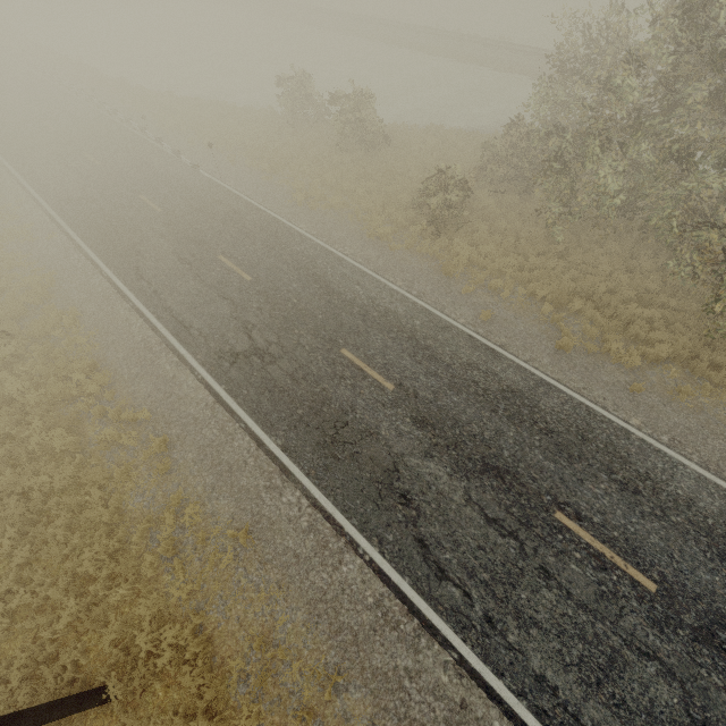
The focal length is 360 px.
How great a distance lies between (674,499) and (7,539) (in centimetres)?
1591

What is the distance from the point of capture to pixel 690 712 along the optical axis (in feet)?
21.5

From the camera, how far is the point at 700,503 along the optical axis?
8805mm

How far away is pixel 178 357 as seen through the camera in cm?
1212

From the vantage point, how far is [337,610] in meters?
7.80

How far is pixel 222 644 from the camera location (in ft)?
24.7

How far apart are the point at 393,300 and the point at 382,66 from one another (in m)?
32.8

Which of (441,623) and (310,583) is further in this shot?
(310,583)

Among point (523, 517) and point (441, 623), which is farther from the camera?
point (523, 517)

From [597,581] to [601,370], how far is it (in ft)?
20.9

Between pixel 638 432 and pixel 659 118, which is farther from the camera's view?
pixel 659 118

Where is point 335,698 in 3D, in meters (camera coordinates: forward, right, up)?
(6.96, -0.53, -6.43)

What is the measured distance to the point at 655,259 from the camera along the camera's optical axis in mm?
14844

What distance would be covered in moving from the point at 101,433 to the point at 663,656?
1431cm

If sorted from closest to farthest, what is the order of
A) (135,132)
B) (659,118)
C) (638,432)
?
(638,432), (659,118), (135,132)

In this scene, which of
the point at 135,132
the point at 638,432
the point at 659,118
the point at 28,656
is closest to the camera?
the point at 28,656

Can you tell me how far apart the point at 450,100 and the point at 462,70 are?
7919 millimetres

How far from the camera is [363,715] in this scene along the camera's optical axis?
6.81m

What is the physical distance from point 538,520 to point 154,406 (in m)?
11.0

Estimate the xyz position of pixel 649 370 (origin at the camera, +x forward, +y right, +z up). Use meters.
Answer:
(11.52, 9.09, -0.23)

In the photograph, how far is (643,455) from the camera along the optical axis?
9.59 m

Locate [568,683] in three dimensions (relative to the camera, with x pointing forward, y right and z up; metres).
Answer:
(6.86, 3.89, -6.06)
